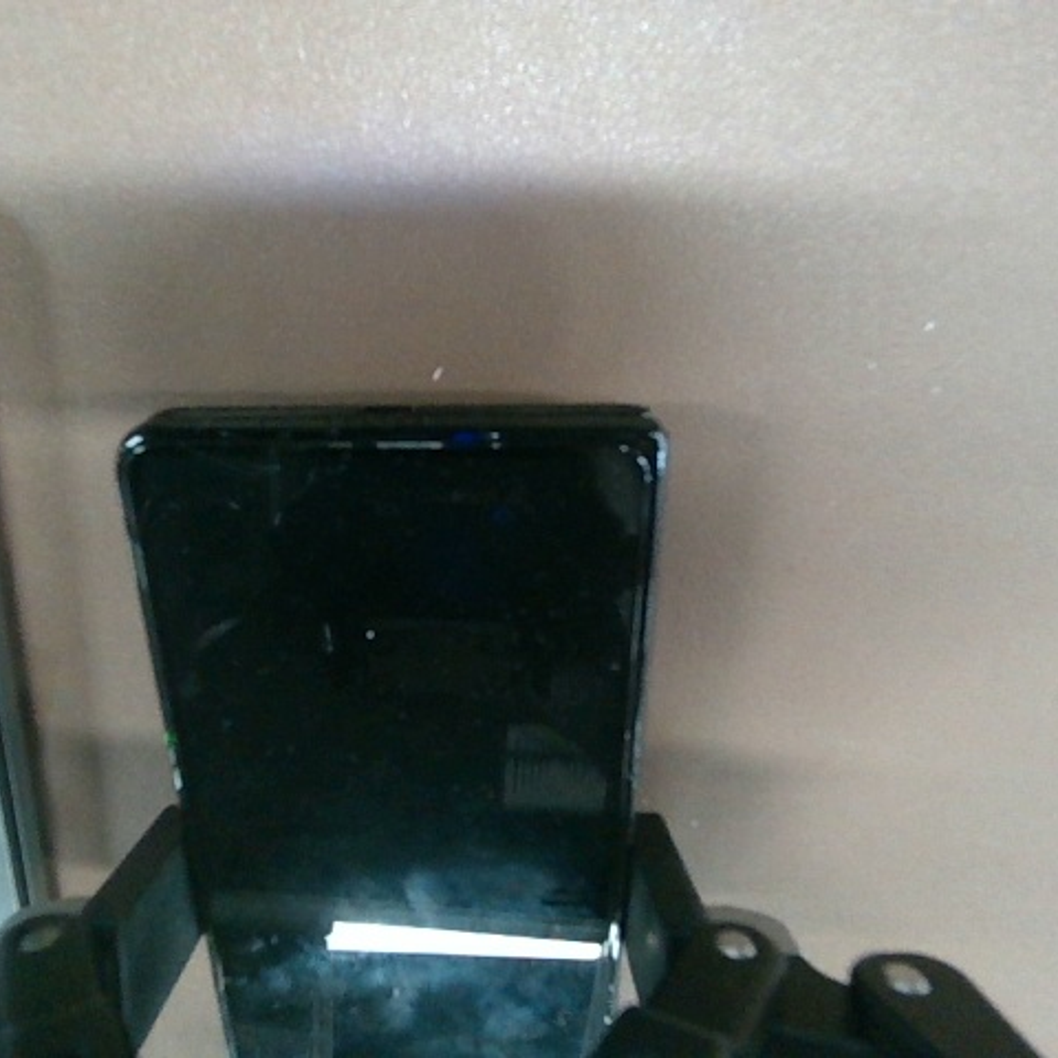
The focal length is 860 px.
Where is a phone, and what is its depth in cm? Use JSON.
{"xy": [395, 596], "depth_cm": 11.9}
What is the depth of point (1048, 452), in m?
0.120
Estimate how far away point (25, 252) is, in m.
0.117
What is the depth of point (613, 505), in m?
0.112
